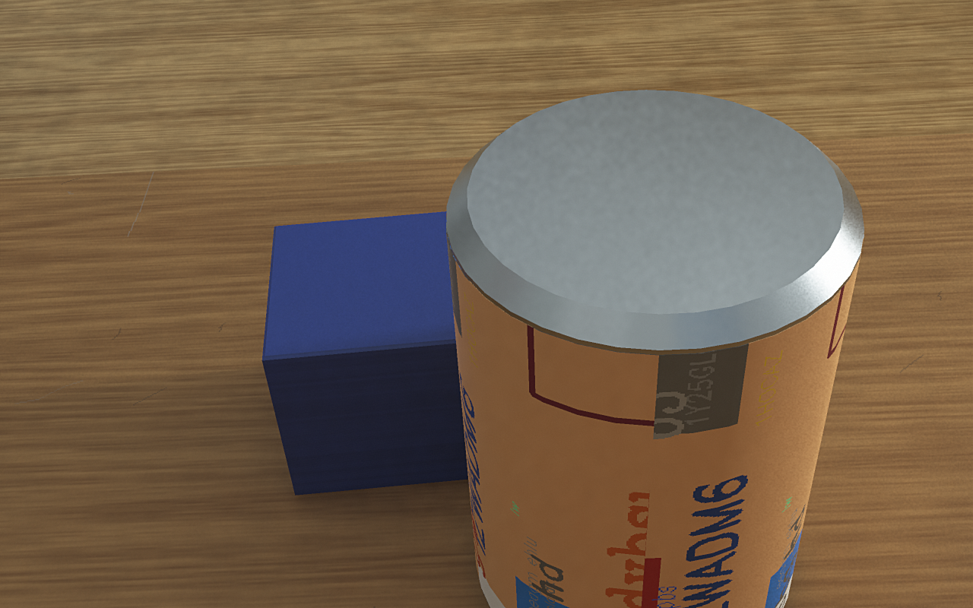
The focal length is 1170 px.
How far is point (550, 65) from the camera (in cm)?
176.7
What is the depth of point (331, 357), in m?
0.269
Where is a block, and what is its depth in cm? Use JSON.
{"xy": [364, 353], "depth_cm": 26.9}
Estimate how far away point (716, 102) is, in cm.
22.8
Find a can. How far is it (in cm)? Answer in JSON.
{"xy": [646, 349], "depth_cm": 18.4}
